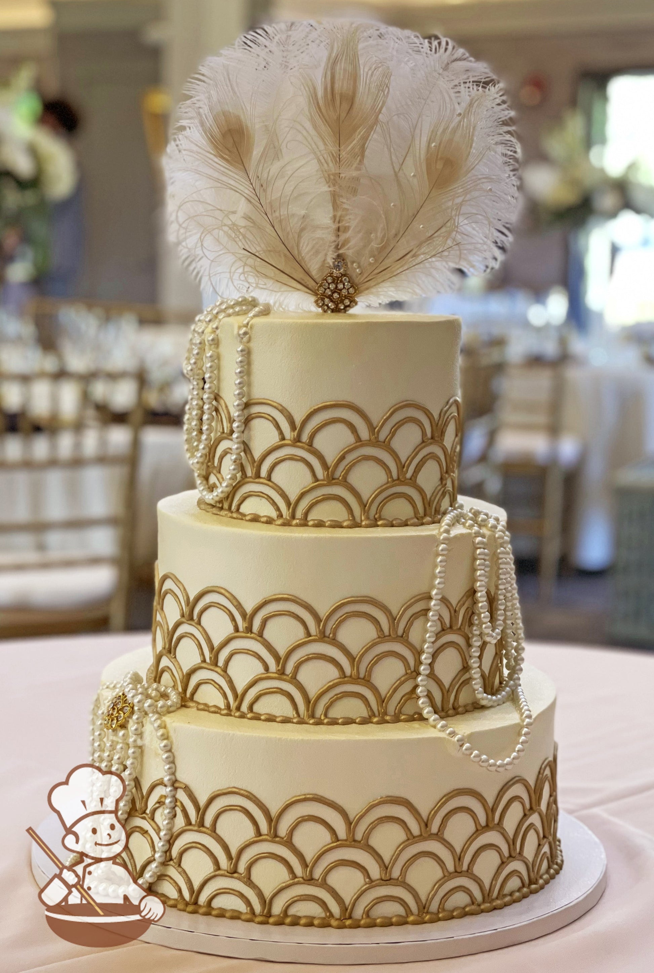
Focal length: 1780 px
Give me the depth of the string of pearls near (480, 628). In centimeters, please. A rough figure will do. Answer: 105
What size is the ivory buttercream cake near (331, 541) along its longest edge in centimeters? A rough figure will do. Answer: 52
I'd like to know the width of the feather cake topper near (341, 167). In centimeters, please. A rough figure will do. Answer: 20
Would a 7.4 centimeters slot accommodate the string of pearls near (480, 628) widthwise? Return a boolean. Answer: True
